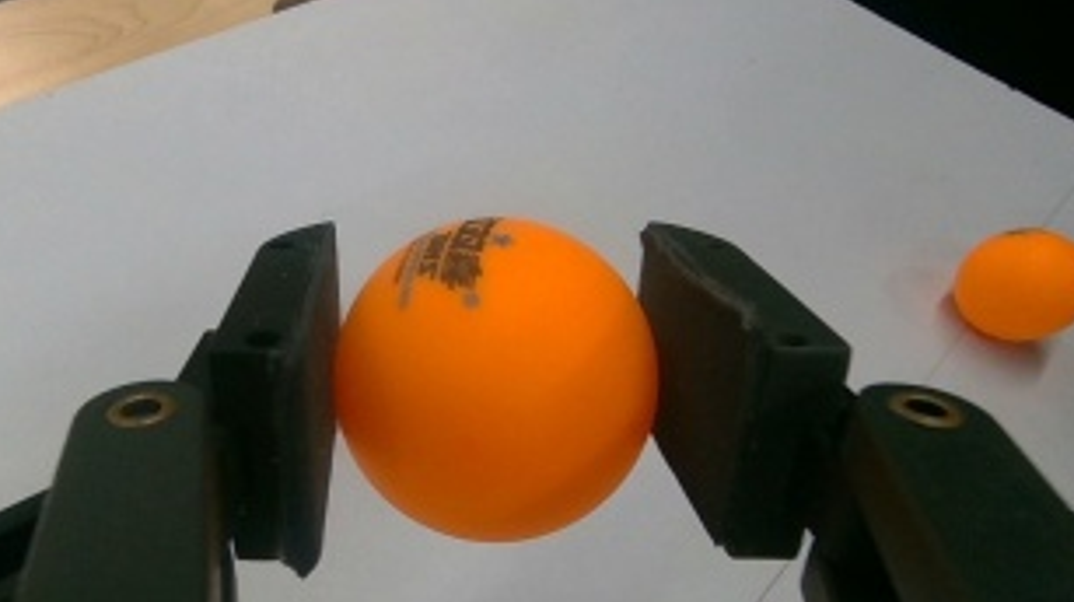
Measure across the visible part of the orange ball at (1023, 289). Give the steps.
Real size ≈ 4.0 cm
Opposite edges: (1023, 229), (1023, 341)
Size in pixels = 341 - 229 = 112 px
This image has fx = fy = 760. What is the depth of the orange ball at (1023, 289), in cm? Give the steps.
Depth = focal length * real size / size in pixels = 760 * 4.0 / 112 = 27.1 cm
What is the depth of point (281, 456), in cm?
8.3
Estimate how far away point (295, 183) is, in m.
0.279
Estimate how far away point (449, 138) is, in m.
0.309
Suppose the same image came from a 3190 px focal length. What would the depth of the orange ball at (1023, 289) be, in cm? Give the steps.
Depth = focal length * real size / size in pixels = 3190 * 4.0 / 112 = 113.9 cm
